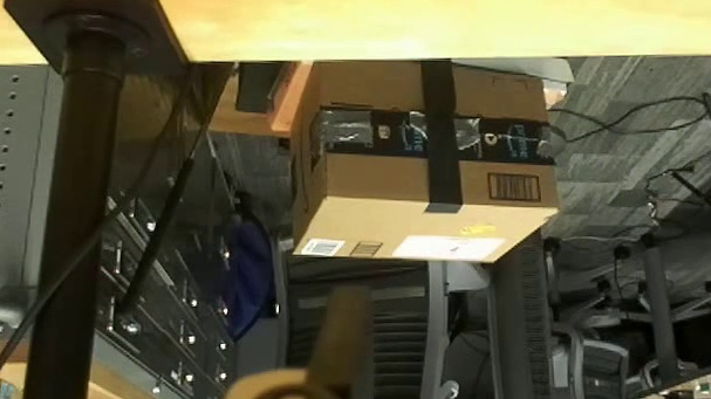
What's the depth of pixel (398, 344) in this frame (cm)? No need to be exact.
212 centimeters, roughly.
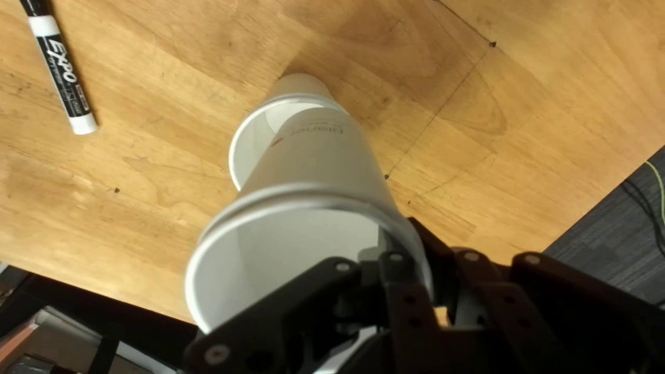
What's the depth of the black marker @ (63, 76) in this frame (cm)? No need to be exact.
30 centimeters, roughly.
